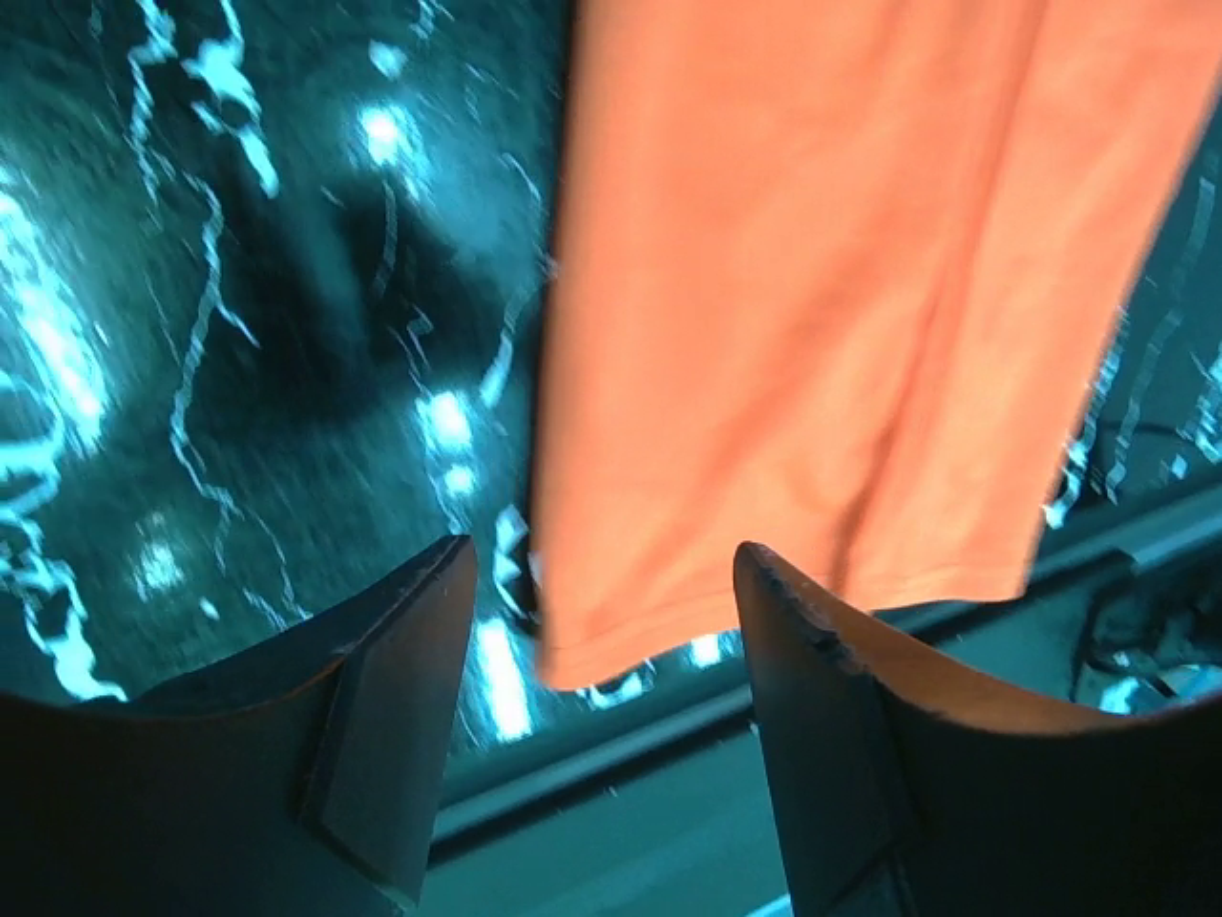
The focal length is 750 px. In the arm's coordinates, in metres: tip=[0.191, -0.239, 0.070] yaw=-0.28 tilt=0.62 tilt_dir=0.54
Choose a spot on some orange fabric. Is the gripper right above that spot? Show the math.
Orange fabric: at (860, 224)
Where the gripper would land: (508, 451)
Gap right in the picture ~ 0.105 m
Gap up in the picture ~ 0.055 m
Picture right, in the arm's axes = (cos(yaw), sin(yaw)) = (cos(-0.28), sin(-0.28)) = (0.961, -0.276)
Picture up, in the arm's axes = (-sin(yaw), cos(yaw)) = (0.276, 0.961)
Move = gap right * picture right + gap up * picture up = 0.105 * (0.961, -0.276) + 0.055 * (0.276, 0.961) = (0.116, 0.024) m
Goal = tip + move = (0.191, -0.239) + (0.116, 0.024) = (0.307, -0.215) m
Length of the move = sqrt(0.116**2 + 0.024**2) = 0.118 m
Lined up (within 0.02 m)? 0.118 >= 0.02, so no
